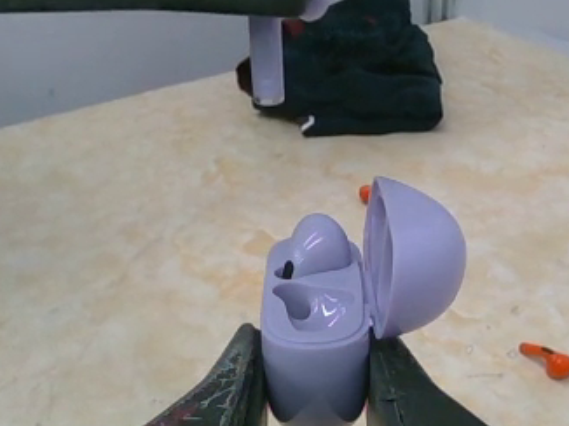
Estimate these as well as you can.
1. What is the depth value of the spot at pixel (346, 49)? Reply in plain English.
Looks like 64.5 cm.
2. From the camera's point of view, how much farther is the spot at pixel (470, 194) than the spot at pixel (557, 259)? Reply in plain English.
Around 7.8 cm deeper.
3. i need the depth for the spot at pixel (126, 418)
Reply in plain English.
About 35.9 cm from the camera.
4. What's the range from the camera to the spot at pixel (288, 313)? Reply in plain English.
13.3 cm, roughly.
5. in the picture how much farther away the spot at pixel (320, 241) is than the spot at pixel (290, 388)
Reply in plain English.
Close to 2.3 cm.
6. Give an estimate of the distance between the spot at pixel (470, 194) and the spot at pixel (346, 49). Reply in plain English.
About 20.5 cm apart.
